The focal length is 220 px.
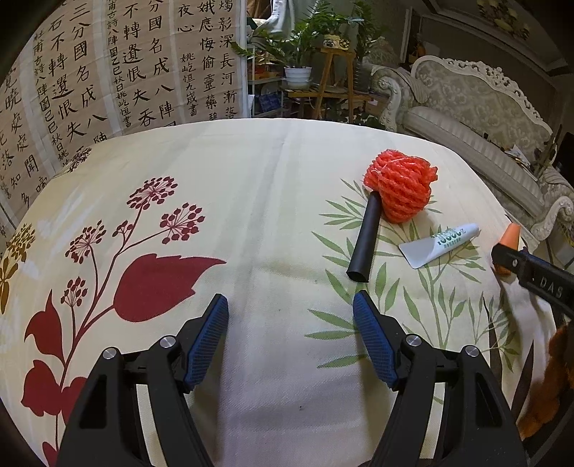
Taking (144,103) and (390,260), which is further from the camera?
(144,103)

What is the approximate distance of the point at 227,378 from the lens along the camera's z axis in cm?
9.4

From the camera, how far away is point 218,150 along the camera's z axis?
0.784 feet

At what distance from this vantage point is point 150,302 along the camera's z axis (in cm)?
11.6

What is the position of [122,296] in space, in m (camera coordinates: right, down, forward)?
(-0.115, 0.038, 0.116)

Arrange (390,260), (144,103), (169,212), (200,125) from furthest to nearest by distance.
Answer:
1. (144,103)
2. (200,125)
3. (169,212)
4. (390,260)

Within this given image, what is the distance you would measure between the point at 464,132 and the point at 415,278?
160.9cm

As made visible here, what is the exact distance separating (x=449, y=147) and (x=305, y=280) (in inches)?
62.45

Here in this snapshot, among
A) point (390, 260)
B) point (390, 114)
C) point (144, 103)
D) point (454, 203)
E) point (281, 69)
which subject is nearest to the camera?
point (390, 260)

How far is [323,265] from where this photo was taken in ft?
0.465

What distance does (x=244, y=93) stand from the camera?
35.35 inches

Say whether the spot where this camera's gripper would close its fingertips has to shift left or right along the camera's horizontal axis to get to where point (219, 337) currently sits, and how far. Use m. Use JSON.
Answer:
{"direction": "left", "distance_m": 0.034}

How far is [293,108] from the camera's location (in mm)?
1329

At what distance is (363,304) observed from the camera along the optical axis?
0.346 ft

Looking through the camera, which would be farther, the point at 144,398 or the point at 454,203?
the point at 454,203

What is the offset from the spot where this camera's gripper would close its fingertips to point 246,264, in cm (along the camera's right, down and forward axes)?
(-2.7, -2.0, 0.9)

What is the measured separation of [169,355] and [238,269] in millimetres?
77

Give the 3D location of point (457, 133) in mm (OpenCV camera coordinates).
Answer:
(1122, -719, 1021)

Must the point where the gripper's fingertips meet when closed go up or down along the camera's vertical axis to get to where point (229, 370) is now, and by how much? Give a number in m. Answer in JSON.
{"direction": "down", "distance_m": 0.032}

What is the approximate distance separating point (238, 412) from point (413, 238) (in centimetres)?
17.2

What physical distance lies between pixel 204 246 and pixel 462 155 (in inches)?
64.00

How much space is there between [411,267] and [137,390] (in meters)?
0.195

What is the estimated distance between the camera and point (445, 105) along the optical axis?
1.316 meters

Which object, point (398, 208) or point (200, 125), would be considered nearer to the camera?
point (398, 208)

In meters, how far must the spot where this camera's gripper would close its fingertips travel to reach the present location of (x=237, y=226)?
0.067

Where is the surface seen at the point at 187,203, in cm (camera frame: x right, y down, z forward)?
(-9.0, -3.3, 17.6)

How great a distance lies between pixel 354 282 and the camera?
5.26 inches
